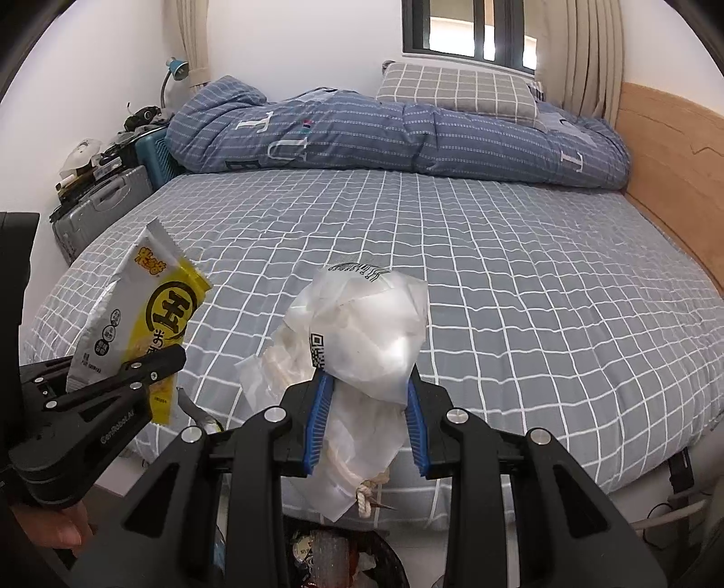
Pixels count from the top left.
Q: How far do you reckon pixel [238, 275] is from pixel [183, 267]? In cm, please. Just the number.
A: 26.2
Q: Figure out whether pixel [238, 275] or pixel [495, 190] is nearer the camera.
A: pixel [238, 275]
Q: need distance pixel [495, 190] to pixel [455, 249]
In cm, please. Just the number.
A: 41.9
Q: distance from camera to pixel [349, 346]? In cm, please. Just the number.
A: 10.0
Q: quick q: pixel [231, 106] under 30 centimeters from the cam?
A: No
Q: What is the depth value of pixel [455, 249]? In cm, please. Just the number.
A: 44.8
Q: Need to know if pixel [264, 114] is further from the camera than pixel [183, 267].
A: Yes
